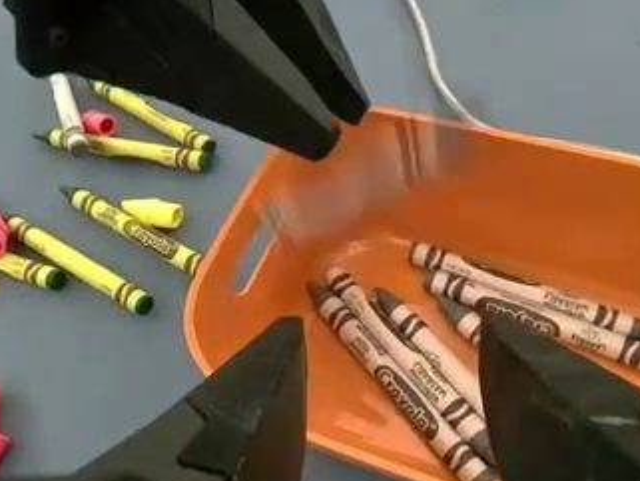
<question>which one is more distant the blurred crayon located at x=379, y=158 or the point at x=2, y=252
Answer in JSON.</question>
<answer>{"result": "point at x=2, y=252"}</answer>
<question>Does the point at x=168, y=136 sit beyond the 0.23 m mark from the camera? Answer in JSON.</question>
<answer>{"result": true}</answer>
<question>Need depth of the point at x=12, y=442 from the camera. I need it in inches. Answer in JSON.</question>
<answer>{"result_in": 8.8}</answer>
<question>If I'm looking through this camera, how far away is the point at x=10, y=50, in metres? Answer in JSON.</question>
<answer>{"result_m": 0.359}</answer>
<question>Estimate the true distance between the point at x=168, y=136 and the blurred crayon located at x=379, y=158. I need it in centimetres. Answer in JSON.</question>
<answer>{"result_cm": 12.2}</answer>
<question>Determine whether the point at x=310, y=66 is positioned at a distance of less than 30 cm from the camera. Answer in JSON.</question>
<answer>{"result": true}</answer>
